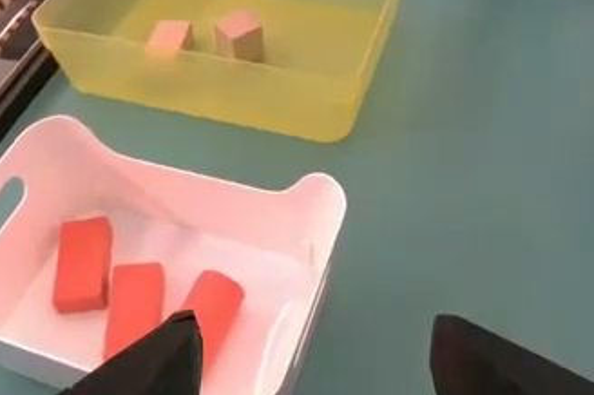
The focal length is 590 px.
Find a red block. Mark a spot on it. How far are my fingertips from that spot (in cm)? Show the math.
Where the fingertips would meet: pixel (320, 337), depth ≈ 11.0 cm
Red block: pixel (86, 236), depth ≈ 37.3 cm
Ahead = object depth - fingertip depth = 37.3 - 11.0 = 26.3 cm
Right of the fingertips ≈ -12.4 cm
Down from the fingertips ≈ -1.8 cm
Straight-line distance = √(ahead² + right² + down²) = √(26.3² + (-12.4)² + (-1.8)²) = 29.1 cm
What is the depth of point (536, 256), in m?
0.363
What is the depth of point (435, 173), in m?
0.408
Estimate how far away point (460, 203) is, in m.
0.391
